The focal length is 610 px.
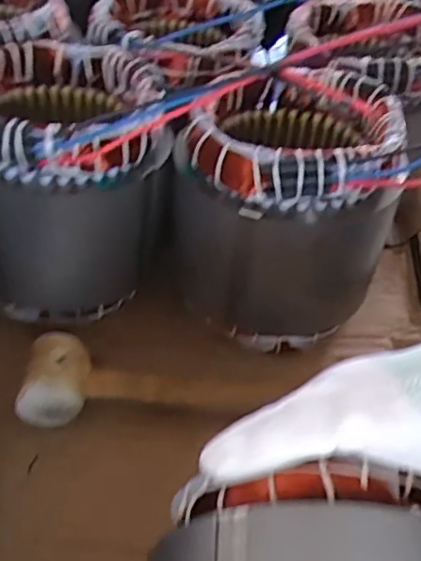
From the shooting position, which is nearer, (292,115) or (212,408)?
(212,408)

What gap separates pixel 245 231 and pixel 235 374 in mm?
107

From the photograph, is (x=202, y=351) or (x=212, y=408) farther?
(x=202, y=351)

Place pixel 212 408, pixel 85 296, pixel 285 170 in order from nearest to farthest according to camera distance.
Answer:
1. pixel 285 170
2. pixel 212 408
3. pixel 85 296

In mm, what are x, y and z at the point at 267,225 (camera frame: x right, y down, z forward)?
(34, -33, 375)

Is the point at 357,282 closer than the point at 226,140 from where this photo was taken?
No

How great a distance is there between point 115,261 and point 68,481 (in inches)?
6.00

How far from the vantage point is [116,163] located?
377 mm

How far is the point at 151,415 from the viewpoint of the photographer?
1.290 feet

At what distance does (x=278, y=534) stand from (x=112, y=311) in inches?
11.03

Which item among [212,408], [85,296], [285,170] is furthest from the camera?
[85,296]

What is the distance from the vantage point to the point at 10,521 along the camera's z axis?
35.2 cm

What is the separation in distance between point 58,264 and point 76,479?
0.471 feet

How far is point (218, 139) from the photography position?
0.37 meters

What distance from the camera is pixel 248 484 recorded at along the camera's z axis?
235 mm

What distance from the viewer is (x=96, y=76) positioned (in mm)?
451

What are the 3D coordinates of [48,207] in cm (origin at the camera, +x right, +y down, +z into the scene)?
(-10.1, -4.5, 37.7)

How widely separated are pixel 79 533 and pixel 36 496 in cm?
3.7

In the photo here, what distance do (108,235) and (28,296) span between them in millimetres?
75

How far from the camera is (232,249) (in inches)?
15.15

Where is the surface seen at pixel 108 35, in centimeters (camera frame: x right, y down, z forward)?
(-7.7, -18.4, 46.6)

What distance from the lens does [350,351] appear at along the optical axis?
0.47m

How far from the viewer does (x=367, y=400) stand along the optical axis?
0.764 ft
